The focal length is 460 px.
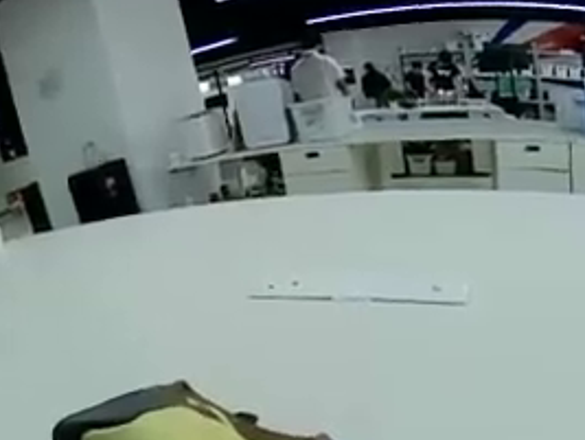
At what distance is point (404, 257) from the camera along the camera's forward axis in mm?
686

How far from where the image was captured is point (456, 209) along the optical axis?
2.875 ft

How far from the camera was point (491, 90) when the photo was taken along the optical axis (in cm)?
496.5

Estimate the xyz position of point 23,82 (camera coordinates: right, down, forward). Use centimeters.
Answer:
(-190.4, -116.7, 294.2)

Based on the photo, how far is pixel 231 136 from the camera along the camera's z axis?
2.829 meters

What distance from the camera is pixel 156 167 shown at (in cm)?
292.0

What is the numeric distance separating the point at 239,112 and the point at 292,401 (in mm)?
2362

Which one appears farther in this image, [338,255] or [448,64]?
[448,64]

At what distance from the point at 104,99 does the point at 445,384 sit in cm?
285.9

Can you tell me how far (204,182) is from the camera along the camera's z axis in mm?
3172

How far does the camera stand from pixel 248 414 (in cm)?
36.6

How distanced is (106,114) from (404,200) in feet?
7.727

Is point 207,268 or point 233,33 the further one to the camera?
point 233,33

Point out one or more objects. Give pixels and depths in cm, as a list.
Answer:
- table [559,403]: 32.5 cm
- strip [358,292]: 59.6 cm

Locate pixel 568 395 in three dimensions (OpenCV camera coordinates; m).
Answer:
(0.247, 0.131, 0.332)

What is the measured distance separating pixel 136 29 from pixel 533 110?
4112 mm

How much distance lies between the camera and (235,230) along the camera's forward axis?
3.142 ft

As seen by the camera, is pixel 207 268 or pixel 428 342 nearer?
pixel 428 342
